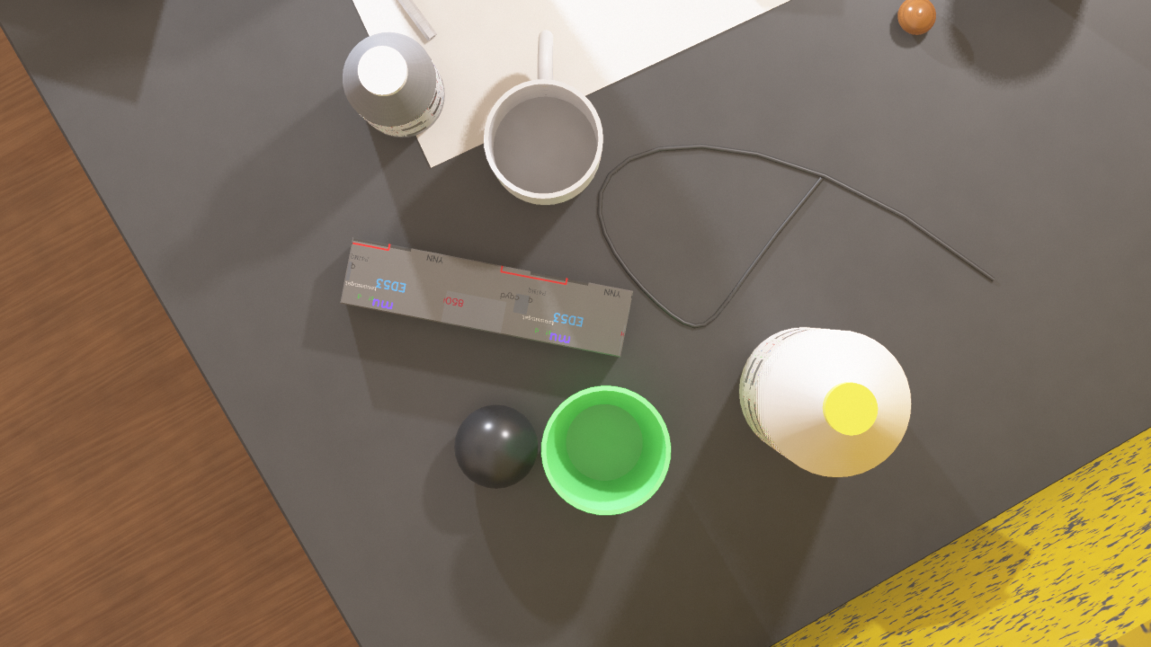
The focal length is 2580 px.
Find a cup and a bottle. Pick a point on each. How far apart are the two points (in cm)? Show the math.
Cup: at (606, 450), depth ≈ 177.3 cm
Bottle: at (394, 84), depth ≈ 159.1 cm
Difference in the image plane ≈ 26.9 cm
Depth difference = 177.3 - 159.1 = 18.2 cm
Total distance = √(difference in the image plane² + depth difference²) = √(26.9² + 18.2²) = 32.5 cm
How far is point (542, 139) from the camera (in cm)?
177.0
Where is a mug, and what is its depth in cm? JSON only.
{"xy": [543, 137], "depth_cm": 177.0}
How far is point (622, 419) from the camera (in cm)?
177.2
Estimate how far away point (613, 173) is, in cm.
177.3
